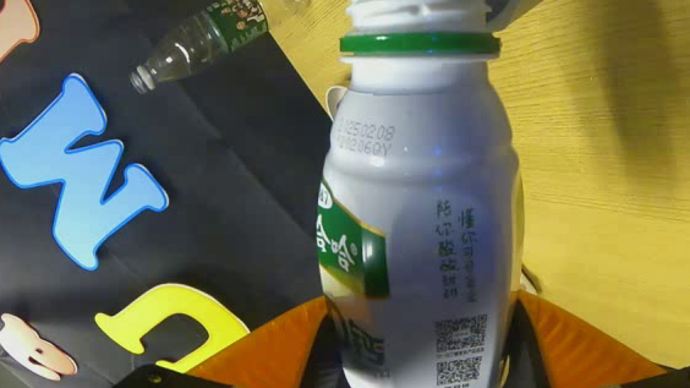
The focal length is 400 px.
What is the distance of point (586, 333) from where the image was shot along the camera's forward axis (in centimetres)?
9.8

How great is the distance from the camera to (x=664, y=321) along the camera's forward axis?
0.312m

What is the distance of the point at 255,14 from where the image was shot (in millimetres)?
369

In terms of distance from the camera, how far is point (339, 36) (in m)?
0.420

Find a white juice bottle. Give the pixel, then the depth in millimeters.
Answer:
(419, 224), 86 millimeters

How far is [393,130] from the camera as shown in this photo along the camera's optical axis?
8.4 cm

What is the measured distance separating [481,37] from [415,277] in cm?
6.4

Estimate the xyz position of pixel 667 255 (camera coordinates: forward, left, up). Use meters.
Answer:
(0.239, -0.247, -0.067)

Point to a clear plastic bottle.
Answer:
(219, 27)

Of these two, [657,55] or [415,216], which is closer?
[415,216]

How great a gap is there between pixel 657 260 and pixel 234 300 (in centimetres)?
71.2

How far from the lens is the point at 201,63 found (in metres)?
0.386

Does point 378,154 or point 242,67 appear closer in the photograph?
point 378,154

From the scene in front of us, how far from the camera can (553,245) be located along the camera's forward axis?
0.386 m

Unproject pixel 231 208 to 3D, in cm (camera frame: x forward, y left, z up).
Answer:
(74.0, 21.5, -3.6)

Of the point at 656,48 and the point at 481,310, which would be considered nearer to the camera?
the point at 481,310

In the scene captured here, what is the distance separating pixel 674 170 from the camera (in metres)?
0.180

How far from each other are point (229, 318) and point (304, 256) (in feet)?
0.717

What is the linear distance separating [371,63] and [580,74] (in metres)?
0.175
